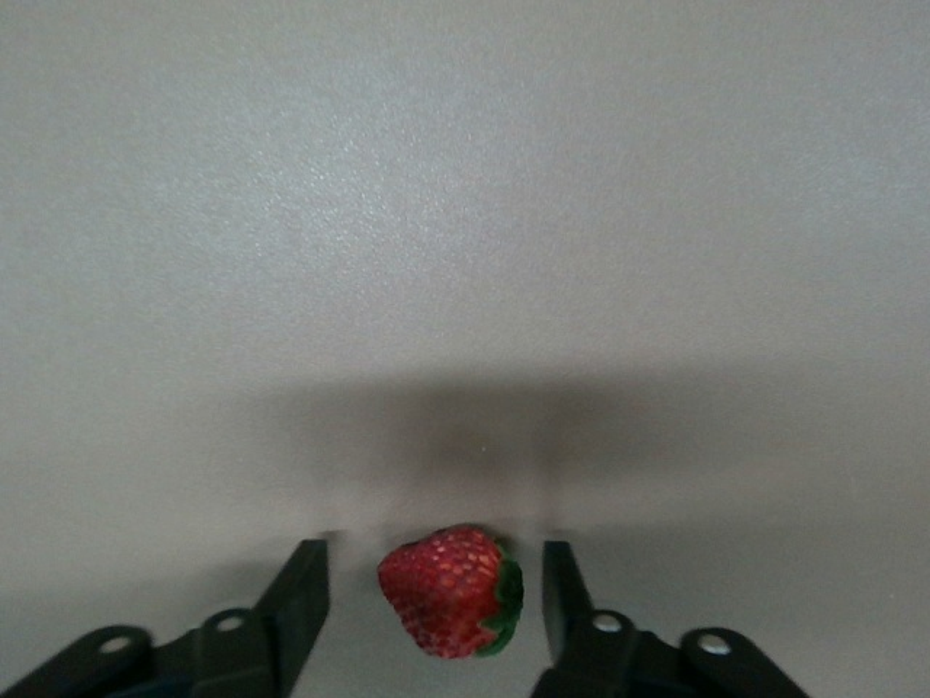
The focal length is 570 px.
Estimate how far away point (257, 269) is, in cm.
15.2
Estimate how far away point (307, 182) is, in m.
0.15
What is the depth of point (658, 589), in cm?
16.4
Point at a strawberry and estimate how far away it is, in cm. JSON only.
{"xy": [454, 585], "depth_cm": 13.5}
